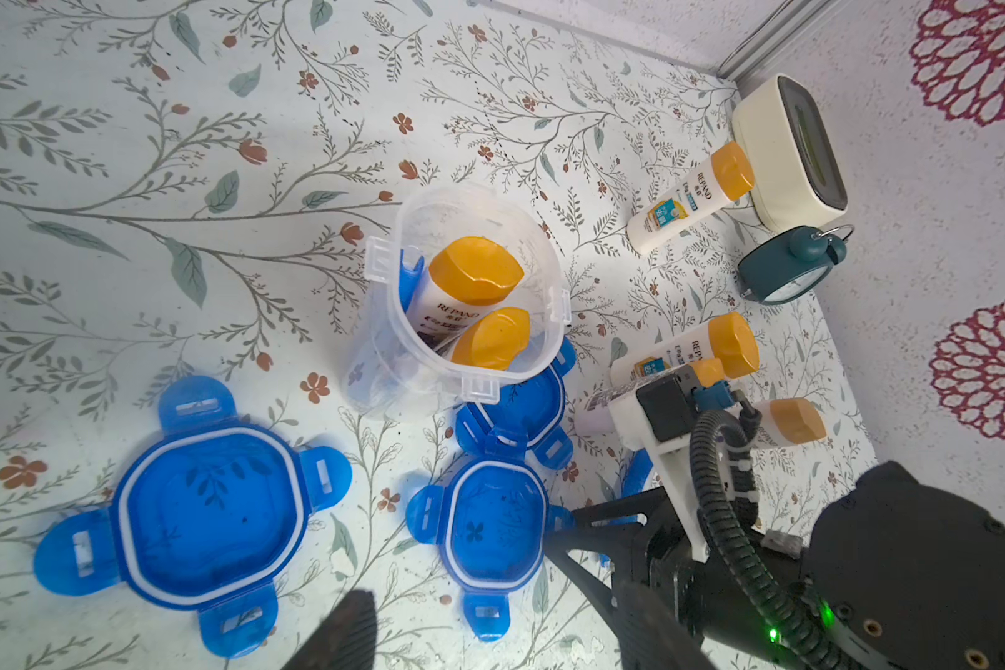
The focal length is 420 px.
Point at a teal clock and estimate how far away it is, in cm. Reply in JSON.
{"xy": [785, 267], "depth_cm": 48.6}
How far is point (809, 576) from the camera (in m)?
0.16
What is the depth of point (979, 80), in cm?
50.0
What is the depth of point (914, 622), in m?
0.13
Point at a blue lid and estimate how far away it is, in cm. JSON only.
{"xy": [514, 425], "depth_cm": 30.7}
